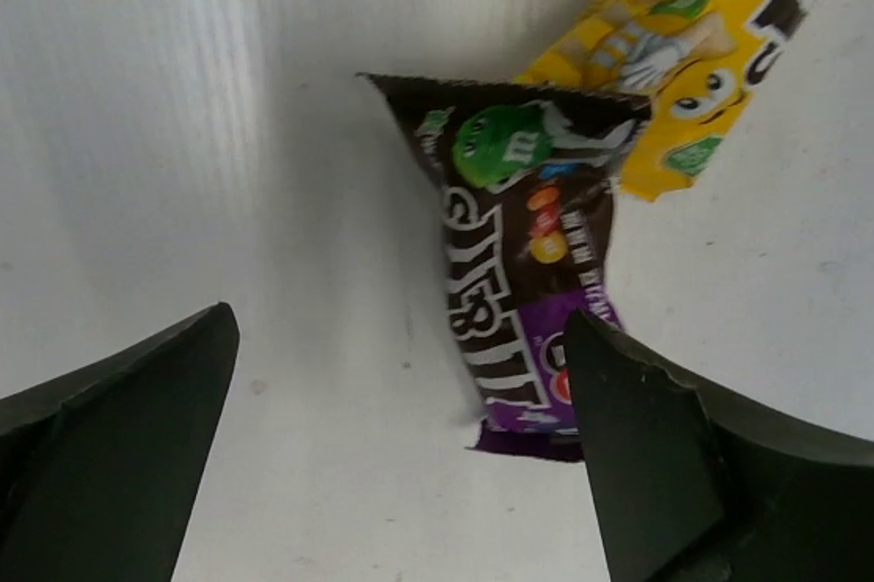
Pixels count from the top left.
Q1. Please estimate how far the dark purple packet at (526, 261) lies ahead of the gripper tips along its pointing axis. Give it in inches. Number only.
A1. 0.5

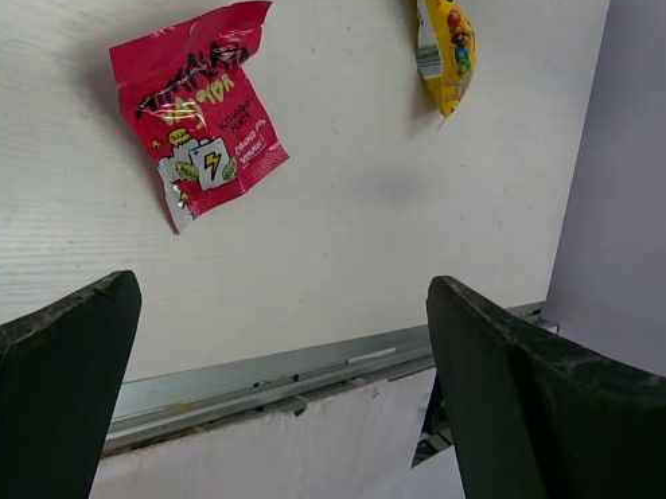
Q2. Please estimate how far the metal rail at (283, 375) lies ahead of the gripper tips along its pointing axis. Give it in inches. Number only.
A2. 2.9

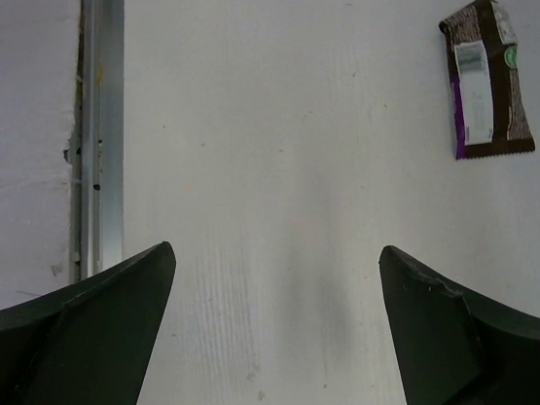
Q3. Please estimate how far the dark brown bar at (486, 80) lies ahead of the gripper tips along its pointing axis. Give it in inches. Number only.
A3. 7.1

